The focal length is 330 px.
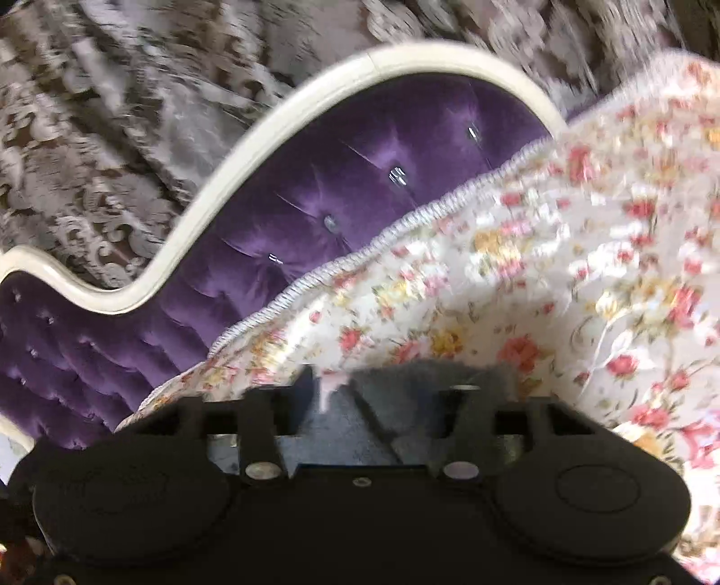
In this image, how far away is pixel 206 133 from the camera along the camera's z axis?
0.353 m

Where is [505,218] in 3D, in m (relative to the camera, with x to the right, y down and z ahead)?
(0.111, -0.061, 0.243)

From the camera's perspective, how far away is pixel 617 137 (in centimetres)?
21.6

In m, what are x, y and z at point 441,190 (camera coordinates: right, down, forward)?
(0.083, -0.114, 0.343)

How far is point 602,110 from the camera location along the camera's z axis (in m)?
0.258

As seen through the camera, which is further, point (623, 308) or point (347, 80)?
point (347, 80)

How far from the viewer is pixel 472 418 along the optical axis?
76 millimetres

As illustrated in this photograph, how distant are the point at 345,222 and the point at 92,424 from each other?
0.676 meters

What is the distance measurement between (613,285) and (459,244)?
0.131m

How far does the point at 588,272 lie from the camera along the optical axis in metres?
0.161

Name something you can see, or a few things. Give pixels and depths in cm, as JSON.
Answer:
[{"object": "floral bedspread", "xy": [561, 269], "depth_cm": 17.6}]

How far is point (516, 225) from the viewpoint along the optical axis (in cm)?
23.1

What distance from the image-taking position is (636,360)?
0.364 feet

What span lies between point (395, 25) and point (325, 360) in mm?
369

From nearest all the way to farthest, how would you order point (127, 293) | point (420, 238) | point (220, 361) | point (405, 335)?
point (405, 335) < point (420, 238) < point (220, 361) < point (127, 293)

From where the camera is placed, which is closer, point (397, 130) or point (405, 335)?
point (405, 335)

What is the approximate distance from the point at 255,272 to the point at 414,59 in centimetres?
31.3

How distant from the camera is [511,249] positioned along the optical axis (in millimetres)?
216
